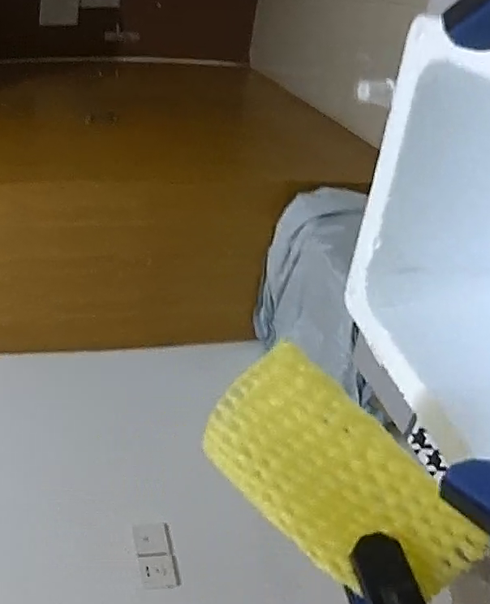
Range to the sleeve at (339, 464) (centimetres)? 16.8
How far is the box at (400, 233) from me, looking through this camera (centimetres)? 27.7
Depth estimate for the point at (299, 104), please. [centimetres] 247.7
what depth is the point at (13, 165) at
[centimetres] 135.1
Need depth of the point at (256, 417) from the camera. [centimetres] 17.6
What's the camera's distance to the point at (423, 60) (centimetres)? 20.7
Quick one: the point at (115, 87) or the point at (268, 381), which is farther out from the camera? point at (115, 87)
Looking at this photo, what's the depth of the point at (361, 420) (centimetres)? 16.7
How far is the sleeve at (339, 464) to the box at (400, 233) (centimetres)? 15.8
